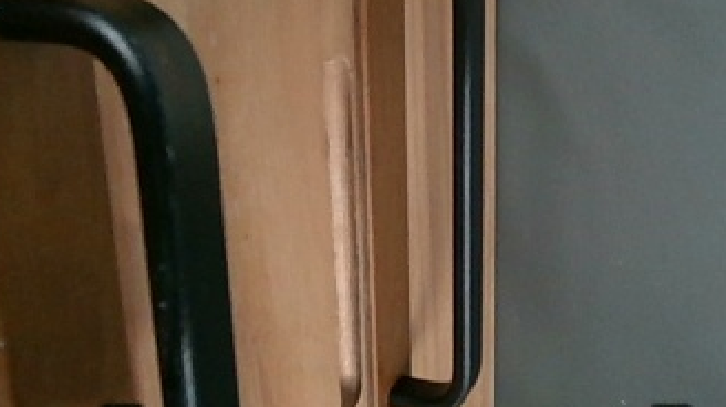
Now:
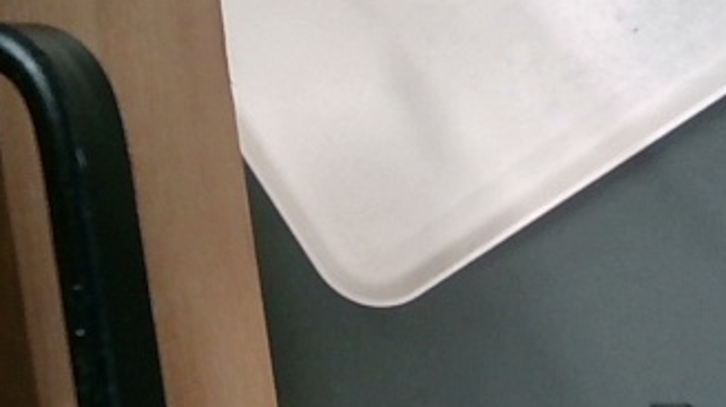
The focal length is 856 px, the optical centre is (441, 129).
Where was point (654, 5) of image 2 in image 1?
out of view
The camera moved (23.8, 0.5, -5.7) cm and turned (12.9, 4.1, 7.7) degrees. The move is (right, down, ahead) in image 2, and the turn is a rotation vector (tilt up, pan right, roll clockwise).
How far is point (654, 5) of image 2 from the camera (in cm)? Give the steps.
Match in image 1: out of view, so can't triangulate
Estimated depth ≈ 35.4 cm
